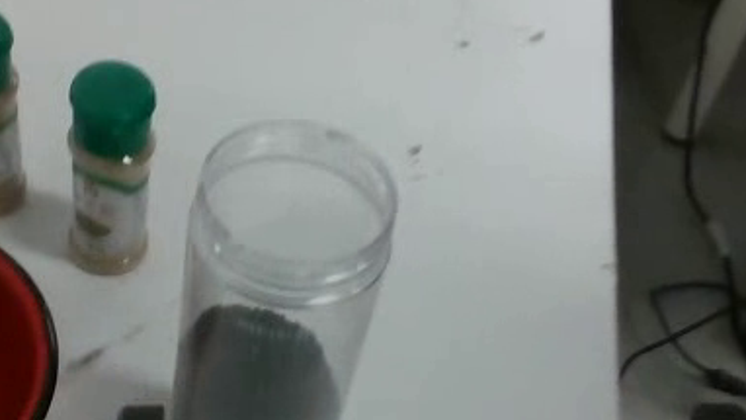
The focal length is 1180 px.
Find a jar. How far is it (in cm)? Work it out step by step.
Location: (295, 204)
Edge pixels: (183, 320), (360, 346)
Size in the image = sqrt((360 - 183)^2 + (346 - 320)^2) = 179 px
True size: about 6.0 cm
Distance = focal length * true size / size in the image = 1180 * 6.0 / 179 = 39.6 cm
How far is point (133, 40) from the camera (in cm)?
67.2
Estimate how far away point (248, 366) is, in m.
0.380
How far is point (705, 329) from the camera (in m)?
1.283
